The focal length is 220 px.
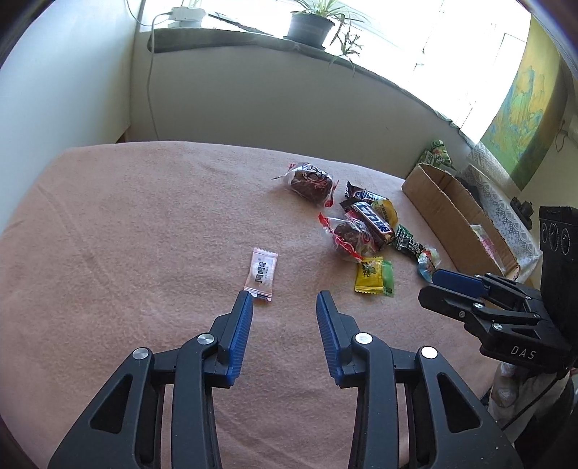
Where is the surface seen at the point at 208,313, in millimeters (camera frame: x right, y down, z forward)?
(-54, 52, 144)

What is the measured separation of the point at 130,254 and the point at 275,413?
0.162 metres

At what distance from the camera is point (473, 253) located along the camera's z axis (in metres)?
0.232

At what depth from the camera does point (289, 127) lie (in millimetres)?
665

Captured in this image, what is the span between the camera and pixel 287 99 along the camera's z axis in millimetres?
582

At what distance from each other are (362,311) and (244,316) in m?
0.124

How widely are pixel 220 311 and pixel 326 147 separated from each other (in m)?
0.744

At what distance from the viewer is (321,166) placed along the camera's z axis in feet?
1.049

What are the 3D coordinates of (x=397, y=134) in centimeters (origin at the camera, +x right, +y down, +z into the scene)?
(45.4, -42.5, 74.8)

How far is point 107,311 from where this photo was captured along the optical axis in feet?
0.381

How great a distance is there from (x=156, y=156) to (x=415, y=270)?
1.161 ft

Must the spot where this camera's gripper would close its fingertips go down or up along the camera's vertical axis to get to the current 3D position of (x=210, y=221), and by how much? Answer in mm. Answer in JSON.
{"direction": "up", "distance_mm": 51}

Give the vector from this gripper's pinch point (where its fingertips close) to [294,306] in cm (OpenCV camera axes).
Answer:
(0.8, 1.7, 3.7)

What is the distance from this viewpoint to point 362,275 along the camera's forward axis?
0.203m

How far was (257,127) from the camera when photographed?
642 mm

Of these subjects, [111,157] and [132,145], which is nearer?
[111,157]

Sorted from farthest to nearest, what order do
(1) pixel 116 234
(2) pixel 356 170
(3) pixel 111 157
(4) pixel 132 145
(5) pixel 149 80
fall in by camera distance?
(5) pixel 149 80 → (2) pixel 356 170 → (4) pixel 132 145 → (3) pixel 111 157 → (1) pixel 116 234

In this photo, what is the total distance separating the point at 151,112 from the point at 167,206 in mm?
552

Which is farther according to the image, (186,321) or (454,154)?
(454,154)

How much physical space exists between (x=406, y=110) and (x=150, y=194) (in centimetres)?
88.8

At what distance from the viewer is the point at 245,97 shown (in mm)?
552

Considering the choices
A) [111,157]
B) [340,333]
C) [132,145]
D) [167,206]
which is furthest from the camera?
[132,145]

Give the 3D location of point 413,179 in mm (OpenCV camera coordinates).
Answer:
(221, -104, 328)

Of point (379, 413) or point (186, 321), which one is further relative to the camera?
point (186, 321)

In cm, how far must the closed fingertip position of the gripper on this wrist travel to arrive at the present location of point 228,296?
5.0

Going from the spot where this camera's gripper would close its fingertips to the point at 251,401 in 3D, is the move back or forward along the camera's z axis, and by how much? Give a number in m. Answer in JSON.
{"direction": "back", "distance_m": 0.018}

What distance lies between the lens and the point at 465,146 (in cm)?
81.0
